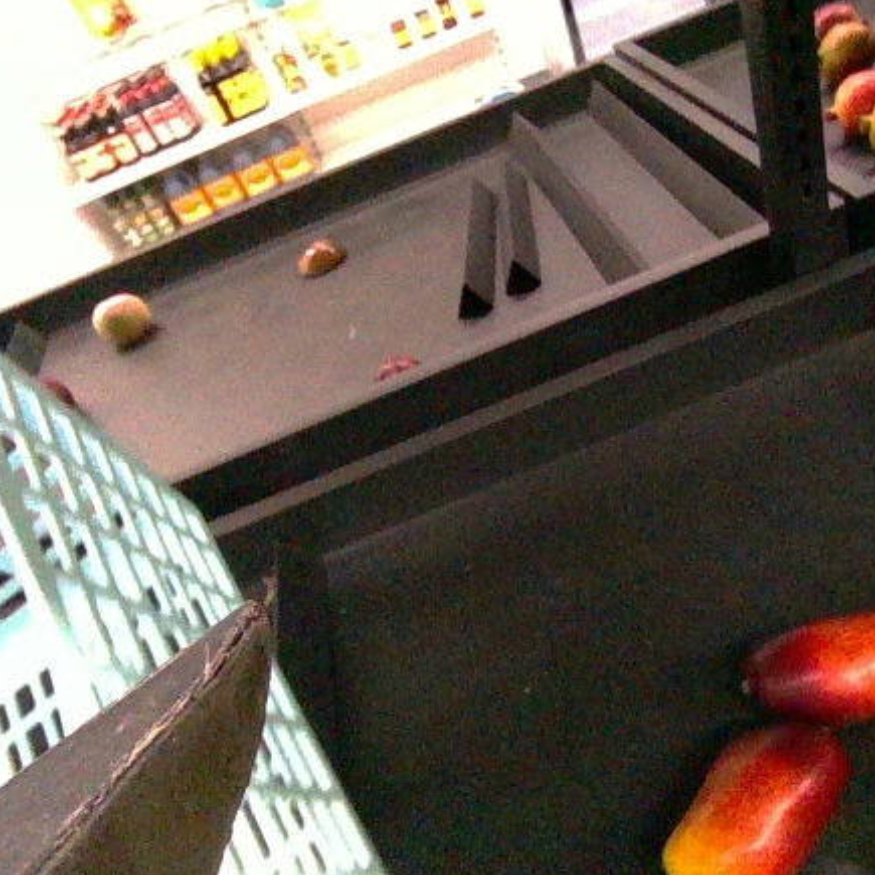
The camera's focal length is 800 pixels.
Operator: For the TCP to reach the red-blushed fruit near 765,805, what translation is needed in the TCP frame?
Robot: right 113 mm; down 307 mm; forward 202 mm
